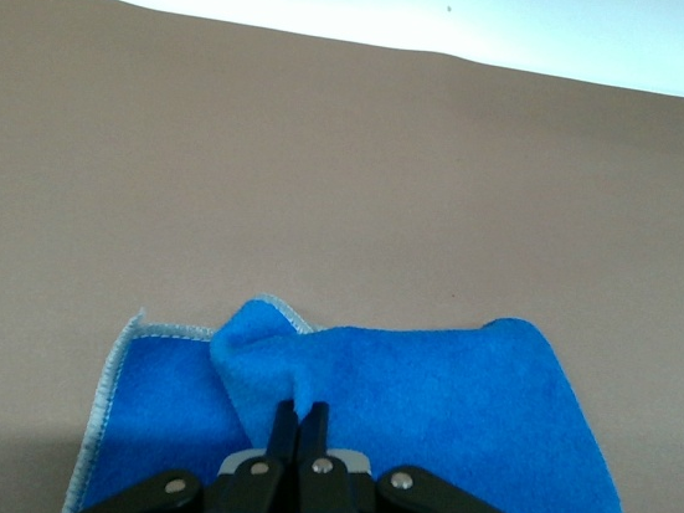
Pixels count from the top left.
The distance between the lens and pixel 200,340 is 0.197 metres.
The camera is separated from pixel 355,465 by 0.134 metres.
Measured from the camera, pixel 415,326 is 0.220 metres away.
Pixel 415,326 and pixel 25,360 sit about 0.160 metres from each other.
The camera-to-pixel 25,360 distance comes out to 0.183 metres.
